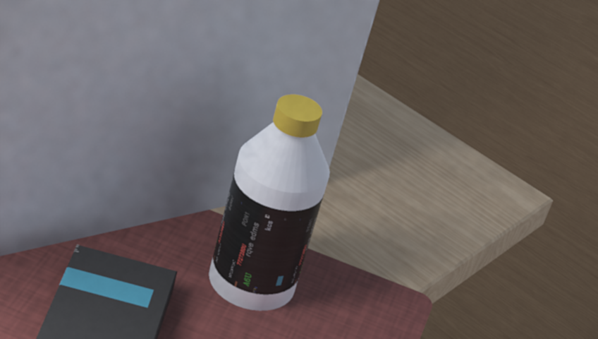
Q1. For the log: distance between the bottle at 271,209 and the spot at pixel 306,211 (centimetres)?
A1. approx. 2.4 centimeters

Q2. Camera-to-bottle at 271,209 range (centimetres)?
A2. approx. 91.8 centimeters

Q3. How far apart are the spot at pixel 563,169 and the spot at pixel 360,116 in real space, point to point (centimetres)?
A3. approx. 142.6 centimeters

